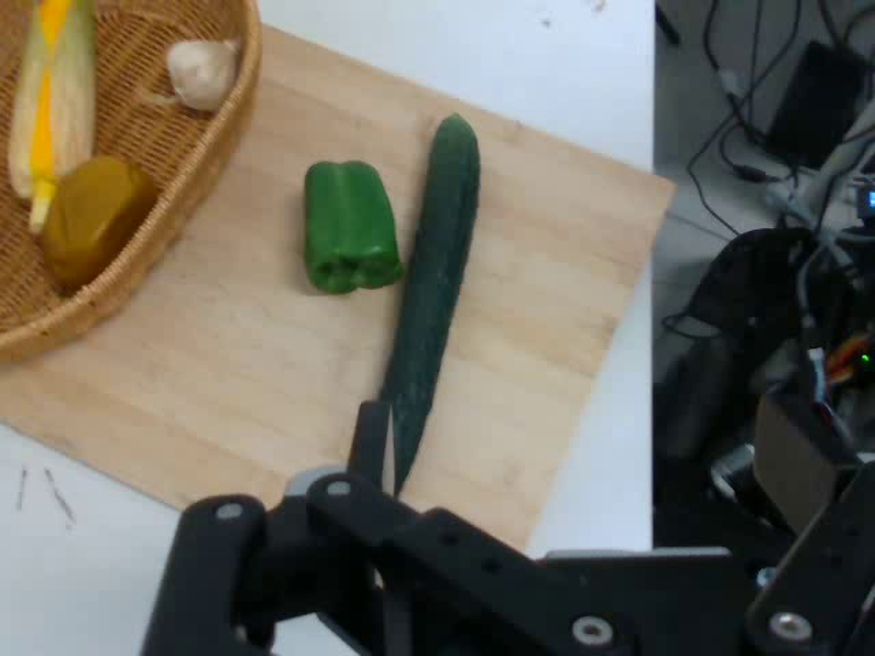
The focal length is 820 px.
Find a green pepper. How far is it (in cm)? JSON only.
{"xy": [352, 224], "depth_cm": 53.1}
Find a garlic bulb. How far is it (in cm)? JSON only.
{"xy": [203, 69], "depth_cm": 58.4}
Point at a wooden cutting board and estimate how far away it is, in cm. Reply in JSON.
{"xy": [547, 274], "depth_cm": 58.8}
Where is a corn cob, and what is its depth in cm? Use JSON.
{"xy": [48, 97], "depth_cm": 57.3}
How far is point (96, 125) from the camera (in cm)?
62.1
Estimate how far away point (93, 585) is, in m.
0.529
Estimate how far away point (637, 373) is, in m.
0.569
